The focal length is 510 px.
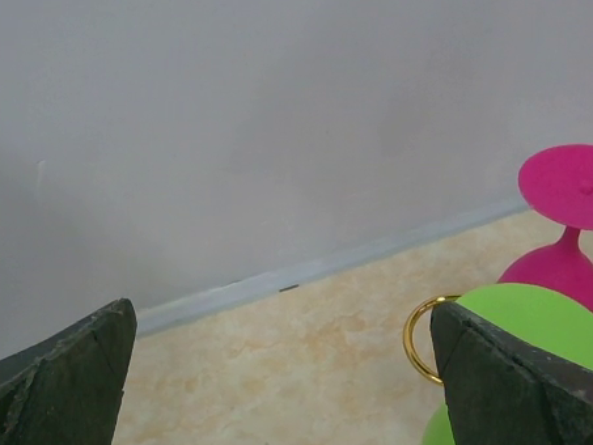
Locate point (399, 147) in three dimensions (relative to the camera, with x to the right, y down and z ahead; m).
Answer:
(0.120, -0.087, 0.605)

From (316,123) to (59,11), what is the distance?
10.35 inches

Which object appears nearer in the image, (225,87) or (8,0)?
(8,0)

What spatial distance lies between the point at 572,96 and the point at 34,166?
61.0 centimetres

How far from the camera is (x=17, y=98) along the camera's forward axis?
0.45 m

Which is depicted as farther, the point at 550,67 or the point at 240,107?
the point at 550,67

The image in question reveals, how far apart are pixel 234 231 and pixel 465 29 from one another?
332mm

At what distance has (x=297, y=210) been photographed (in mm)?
623

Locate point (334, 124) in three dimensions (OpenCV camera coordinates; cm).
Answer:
(4.1, -10.5, 56.1)

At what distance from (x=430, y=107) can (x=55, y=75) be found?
38.4 centimetres

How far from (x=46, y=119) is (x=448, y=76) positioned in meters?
0.41

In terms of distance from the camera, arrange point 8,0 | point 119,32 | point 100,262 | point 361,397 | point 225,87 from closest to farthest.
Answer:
point 8,0
point 119,32
point 225,87
point 361,397
point 100,262

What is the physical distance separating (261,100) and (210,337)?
29.2 cm

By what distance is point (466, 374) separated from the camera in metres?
0.12

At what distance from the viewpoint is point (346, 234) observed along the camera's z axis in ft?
2.20

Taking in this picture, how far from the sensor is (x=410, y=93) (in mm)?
562

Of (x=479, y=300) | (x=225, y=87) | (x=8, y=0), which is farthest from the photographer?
(x=225, y=87)

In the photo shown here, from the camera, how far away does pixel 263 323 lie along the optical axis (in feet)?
2.04

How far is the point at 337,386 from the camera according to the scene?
1.798 feet

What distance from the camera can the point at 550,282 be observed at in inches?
12.83

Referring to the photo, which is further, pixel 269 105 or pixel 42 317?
pixel 42 317

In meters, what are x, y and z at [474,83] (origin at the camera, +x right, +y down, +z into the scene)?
(0.196, -0.154, 0.577)

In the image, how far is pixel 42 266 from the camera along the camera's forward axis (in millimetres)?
569
